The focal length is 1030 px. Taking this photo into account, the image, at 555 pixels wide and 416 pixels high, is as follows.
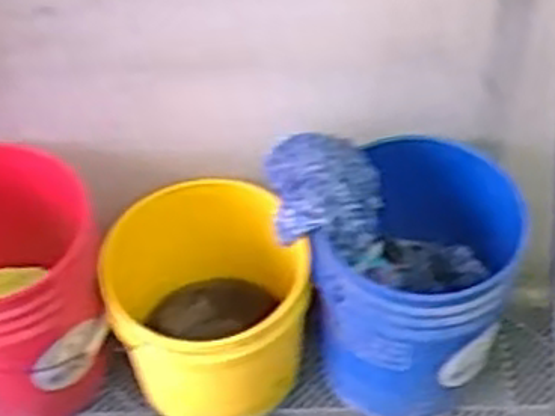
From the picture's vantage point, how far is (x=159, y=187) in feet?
5.48

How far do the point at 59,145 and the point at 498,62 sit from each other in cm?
70.3

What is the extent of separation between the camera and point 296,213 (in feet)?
4.93

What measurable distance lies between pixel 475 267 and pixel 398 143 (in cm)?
25.0

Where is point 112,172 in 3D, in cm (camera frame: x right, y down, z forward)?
(-26.6, -5.7, 168.1)

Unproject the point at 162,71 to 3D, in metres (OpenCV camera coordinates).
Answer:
(-0.177, -0.210, 1.601)

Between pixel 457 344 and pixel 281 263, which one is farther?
pixel 281 263

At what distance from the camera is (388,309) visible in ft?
4.80

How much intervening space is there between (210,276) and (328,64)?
453 millimetres

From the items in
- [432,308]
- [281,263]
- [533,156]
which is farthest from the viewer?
[281,263]

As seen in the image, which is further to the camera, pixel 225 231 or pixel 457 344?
pixel 225 231

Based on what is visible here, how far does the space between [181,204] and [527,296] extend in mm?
670

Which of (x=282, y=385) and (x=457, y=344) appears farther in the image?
(x=282, y=385)

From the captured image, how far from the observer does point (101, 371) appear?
165.6 centimetres

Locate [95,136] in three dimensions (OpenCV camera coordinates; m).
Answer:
(-0.295, -0.117, 1.696)

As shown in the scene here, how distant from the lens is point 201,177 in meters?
1.67

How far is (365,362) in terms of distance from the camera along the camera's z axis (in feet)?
5.14

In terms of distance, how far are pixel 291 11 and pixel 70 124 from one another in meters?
0.43

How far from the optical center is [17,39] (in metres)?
1.54

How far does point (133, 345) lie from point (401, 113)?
548 mm

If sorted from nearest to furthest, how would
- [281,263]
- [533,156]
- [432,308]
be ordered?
[432,308] → [533,156] → [281,263]

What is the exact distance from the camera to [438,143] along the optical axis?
157.7 centimetres

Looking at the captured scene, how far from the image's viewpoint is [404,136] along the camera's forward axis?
63.87 inches
